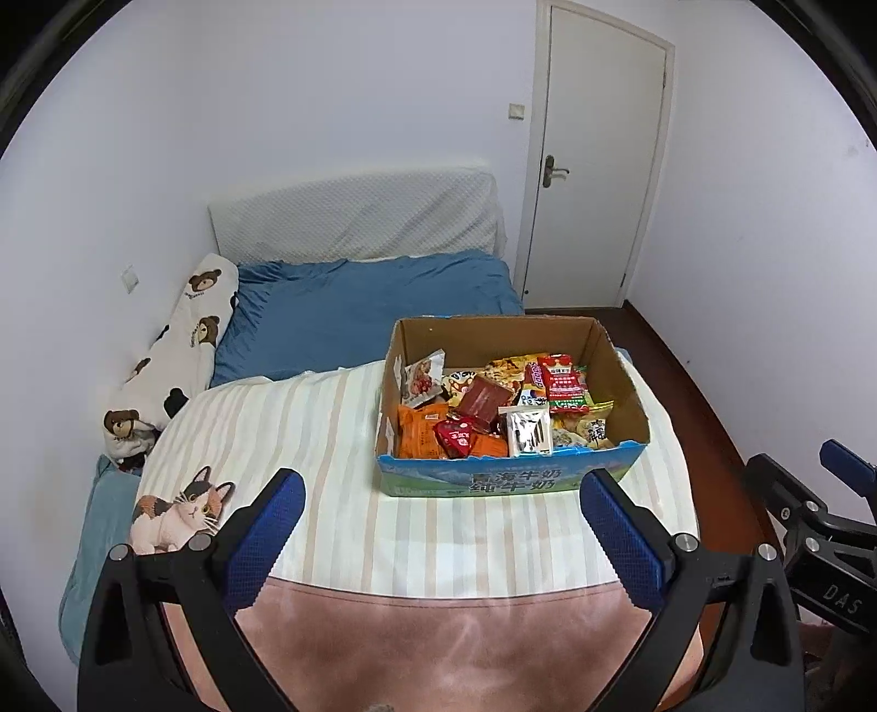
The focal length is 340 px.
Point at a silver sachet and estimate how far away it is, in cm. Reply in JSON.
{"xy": [527, 430], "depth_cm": 41.7}
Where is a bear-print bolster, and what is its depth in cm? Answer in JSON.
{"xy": [186, 340], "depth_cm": 94.6}
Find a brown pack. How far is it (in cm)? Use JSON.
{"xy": [485, 395], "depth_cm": 46.1}
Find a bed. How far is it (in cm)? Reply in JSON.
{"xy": [340, 438], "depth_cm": 47.3}
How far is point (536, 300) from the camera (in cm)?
195.3
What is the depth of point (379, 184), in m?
1.338
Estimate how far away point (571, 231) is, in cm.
163.6
